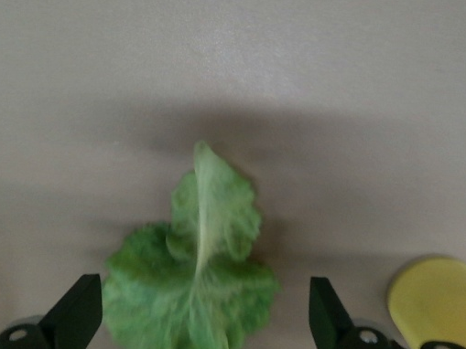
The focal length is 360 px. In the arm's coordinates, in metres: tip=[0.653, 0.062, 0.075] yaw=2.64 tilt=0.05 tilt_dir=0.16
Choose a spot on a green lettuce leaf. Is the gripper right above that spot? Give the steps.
Green lettuce leaf: pixel (186, 296)
Going straight down, the gripper lands at: (217, 238)
Offset right in the image: about -0.022 m
Offset up in the image: about -0.042 m
Image right, in the arm's axes = (cos(yaw), sin(yaw)) = (cos(2.64), sin(2.64)) = (-0.877, 0.481)
Image up, in the arm's axes = (-sin(yaw), cos(yaw)) = (-0.481, -0.877)
Move = offset right * image right + offset up * image up = -0.022 * (-0.877, 0.481) + (-0.042) * (-0.481, -0.877) = (0.039, 0.026) m
New position = tip + move = (0.653, 0.062) + (0.039, 0.026) = (0.692, 0.088) m
Length of the move = sqrt(0.039^2 + 0.026^2) = 0.047 m
Lined up (within 0.02 m)? 0.047 >= 0.02, so no
